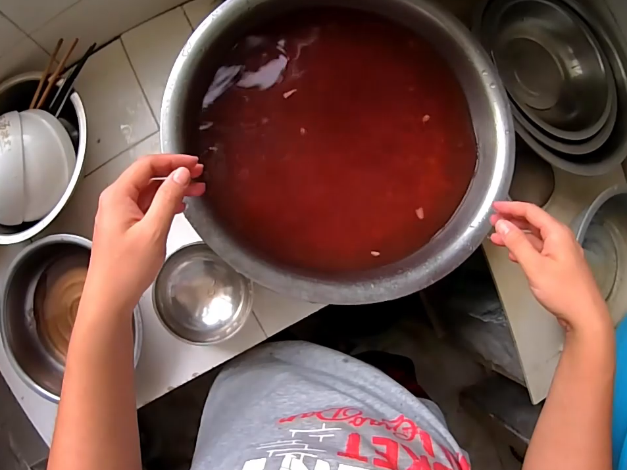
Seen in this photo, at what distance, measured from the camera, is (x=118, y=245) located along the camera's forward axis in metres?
0.274

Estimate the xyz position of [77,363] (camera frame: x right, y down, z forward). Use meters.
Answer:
(-0.185, 0.091, 0.265)

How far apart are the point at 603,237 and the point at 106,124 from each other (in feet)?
2.818

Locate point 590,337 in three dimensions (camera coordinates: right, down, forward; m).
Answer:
(0.237, 0.079, 0.280)

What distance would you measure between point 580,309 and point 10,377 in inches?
29.82

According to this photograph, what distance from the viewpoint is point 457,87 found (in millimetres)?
514

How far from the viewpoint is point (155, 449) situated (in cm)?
111.1

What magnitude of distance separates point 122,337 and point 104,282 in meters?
0.045

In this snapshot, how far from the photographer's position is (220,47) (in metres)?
0.450

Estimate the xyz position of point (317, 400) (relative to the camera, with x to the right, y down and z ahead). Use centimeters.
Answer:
(0.3, 18.0, 41.8)

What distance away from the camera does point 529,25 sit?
1.751ft

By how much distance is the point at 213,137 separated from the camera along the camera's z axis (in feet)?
1.537

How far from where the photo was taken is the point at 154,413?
4.537ft

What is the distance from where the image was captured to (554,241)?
0.318 m

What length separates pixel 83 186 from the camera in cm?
49.3
